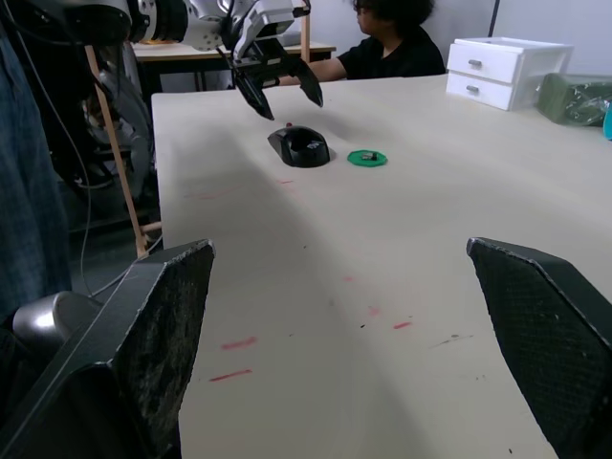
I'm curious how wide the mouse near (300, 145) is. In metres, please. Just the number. 0.058
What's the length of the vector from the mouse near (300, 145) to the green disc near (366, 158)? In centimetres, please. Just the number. 8.1
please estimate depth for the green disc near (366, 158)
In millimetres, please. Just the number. 459
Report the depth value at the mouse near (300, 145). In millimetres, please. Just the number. 454
